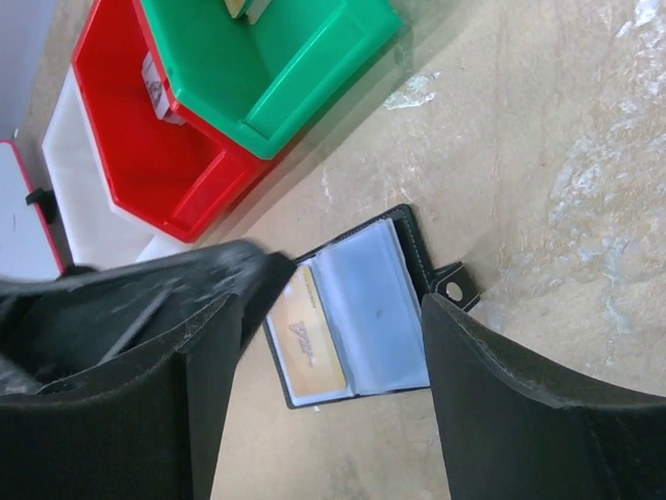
camera distance: point [142, 43] less than point [548, 82]? No
camera distance: point [654, 149] less than point [141, 196]? Yes
camera distance: point [440, 320] less than point [565, 350]? Yes
Find the distance between point [23, 195] and the camera. Answer in centimeters. Leave out the unit. 68
Distance from point [654, 149] to point [141, 196], in centimeters? Leave out the unit. 33
